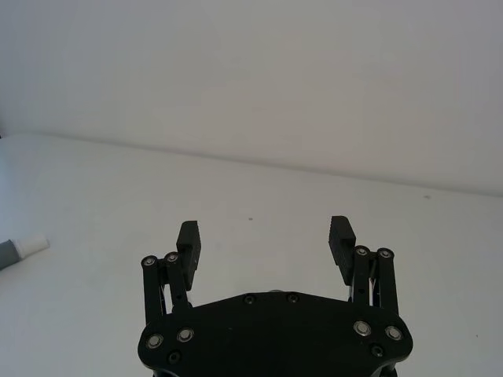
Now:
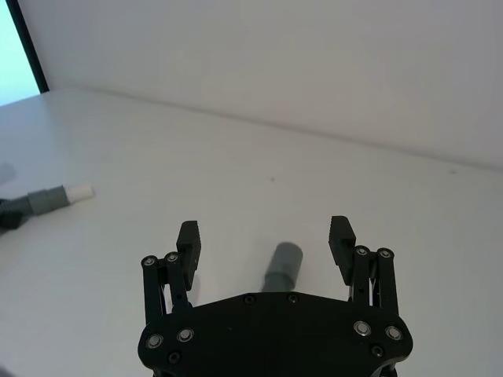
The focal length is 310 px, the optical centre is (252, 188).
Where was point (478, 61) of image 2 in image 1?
[440, 90]
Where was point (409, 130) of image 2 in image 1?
[382, 158]
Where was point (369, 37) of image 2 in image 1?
[336, 70]
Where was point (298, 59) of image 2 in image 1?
[268, 93]
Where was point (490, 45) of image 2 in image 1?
[449, 76]
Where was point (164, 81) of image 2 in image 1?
[130, 120]
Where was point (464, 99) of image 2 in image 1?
[431, 126]
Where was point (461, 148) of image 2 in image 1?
[433, 174]
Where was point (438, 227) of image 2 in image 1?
[427, 255]
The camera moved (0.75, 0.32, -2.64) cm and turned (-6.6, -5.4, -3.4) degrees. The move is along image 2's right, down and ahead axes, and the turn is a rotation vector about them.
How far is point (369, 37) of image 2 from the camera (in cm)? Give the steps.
Same point in image 1: (336, 70)
Lens distortion: small
Corrected for the turn = (336, 70) rotated by (6.6, 5.4, 3.4) degrees = (382, 29)
Shift in x = 382 - 369 = 13 px
Pixels from centre = 382 - 252 = 130 px
Depth = (focal length · move right - pixels from centre · move ahead) / shift = (310 · 0.75 - 130 · (-2.64)) / 13 = (232.5 - (-343.2)) / 13 = 575.7 / 13 = 44.3 cm
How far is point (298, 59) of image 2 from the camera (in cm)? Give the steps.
Same point in image 1: (268, 93)
Lens distortion: small
Corrected for the turn = (268, 93) rotated by (6.6, 5.4, 3.4) degrees = (306, 53)
Shift in x = 306 - 298 = 8 px, too small to triangulate
Estimated depth ≈ 50.4 cm
